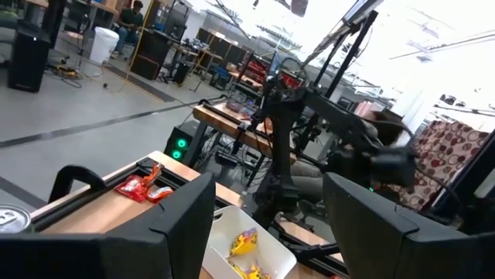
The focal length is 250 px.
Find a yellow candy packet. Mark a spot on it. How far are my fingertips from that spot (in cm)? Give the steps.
Where the fingertips would meet: at (272, 185), depth ~ 11.0 cm
Yellow candy packet: at (244, 242), depth ~ 56.4 cm
Forward = object depth - fingertip depth = 56.4 - 11.0 = 45.4 cm
Right of the fingertips ~ -2.0 cm
Down from the fingertips ~ 20.9 cm
Distance = sqrt(forward**2 + right**2 + down**2) = sqrt(45.4**2 + (-2.0)**2 + 20.9**2) = 50.0 cm
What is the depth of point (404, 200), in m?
3.18
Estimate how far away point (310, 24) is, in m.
4.82
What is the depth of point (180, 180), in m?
0.73
